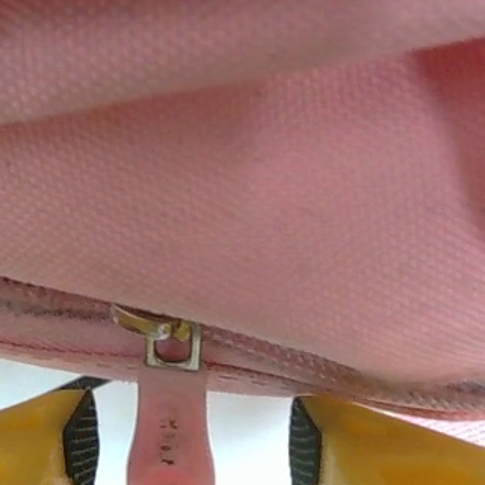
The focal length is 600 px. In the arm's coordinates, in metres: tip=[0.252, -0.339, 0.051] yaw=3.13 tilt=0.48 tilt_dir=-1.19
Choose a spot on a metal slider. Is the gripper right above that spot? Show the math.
Metal slider: at (172, 343)
Where the gripper would land: (191, 423)
Error right in the picture ~ -0.001 m
Error up in the picture ~ 0.015 m
Picture right, in the arm's axes = (cos(yaw), sin(yaw)) = (cos(3.13), sin(3.13)) = (-1.000, 0.012)
Picture up, in the arm's axes = (-sin(yaw), cos(yaw)) = (-0.012, -1.000)
Move = error right * picture right + error up * picture up = -0.001 * (-1.000, 0.012) + 0.015 * (-0.012, -1.000) = (0.001, -0.015) m
New position = tip + move = (0.252, -0.339) + (0.001, -0.015) = (0.253, -0.354) m
Distance to move = sqrt(0.001**2 + (-0.015)**2) = 0.015 m
Lined up (within 0.02 m)? 0.015 < 0.02, so yes
